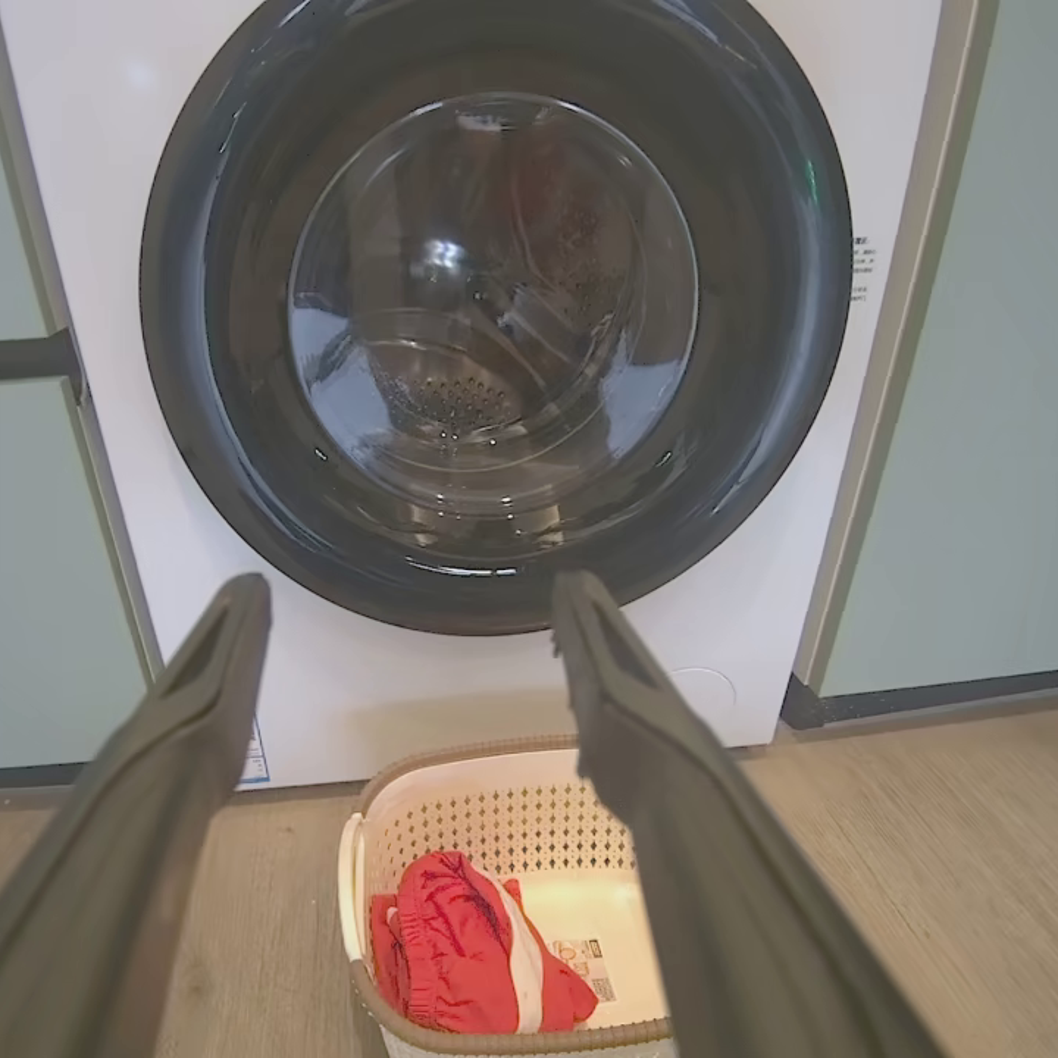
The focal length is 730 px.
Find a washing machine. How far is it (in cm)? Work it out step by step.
Position in the image: (473, 237)
Opposite edges: (88, 392), (858, 392)
Apparent size = 858 - 88 = 770 px
Real size: about 58.4 cm
Distance from the camera = focal length * real size / apparent size = 730 * 58.4 / 770 = 55.4 cm
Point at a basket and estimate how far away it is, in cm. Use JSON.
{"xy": [492, 803], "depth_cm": 61.3}
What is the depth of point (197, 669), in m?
0.09
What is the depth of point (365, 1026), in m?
0.55
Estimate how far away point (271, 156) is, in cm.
44.5
